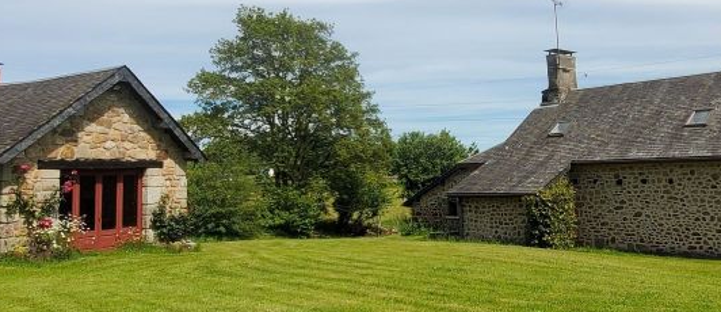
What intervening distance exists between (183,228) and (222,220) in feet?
26.7

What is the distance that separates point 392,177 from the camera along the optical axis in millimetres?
40125

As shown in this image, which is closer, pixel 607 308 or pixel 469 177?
pixel 607 308

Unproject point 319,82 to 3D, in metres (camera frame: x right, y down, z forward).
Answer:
(-1.84, -3.39, 34.26)

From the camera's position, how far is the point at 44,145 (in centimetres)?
1708

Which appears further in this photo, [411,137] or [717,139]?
[411,137]

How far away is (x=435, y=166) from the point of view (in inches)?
1573

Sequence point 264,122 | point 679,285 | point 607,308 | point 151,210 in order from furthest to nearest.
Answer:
1. point 264,122
2. point 151,210
3. point 679,285
4. point 607,308

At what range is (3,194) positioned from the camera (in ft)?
53.7

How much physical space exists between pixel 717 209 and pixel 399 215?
21913 millimetres

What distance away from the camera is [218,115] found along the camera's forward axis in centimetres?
3481

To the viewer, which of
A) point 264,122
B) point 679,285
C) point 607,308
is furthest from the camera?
point 264,122

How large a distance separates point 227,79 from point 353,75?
5.78 metres

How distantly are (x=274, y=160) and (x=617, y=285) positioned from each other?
24972 millimetres

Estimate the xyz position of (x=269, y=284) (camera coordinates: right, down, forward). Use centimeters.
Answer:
(-142, 203, 1216)

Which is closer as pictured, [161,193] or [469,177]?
[161,193]

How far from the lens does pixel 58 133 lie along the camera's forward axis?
17.4m

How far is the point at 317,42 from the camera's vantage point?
35.1 m

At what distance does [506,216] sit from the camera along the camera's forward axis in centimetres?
2306

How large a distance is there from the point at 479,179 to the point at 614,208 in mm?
4932

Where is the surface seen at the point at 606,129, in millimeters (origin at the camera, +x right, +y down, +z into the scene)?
(7883, -837, 23037)

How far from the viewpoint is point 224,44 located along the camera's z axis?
116ft

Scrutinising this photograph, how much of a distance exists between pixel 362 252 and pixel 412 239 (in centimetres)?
939
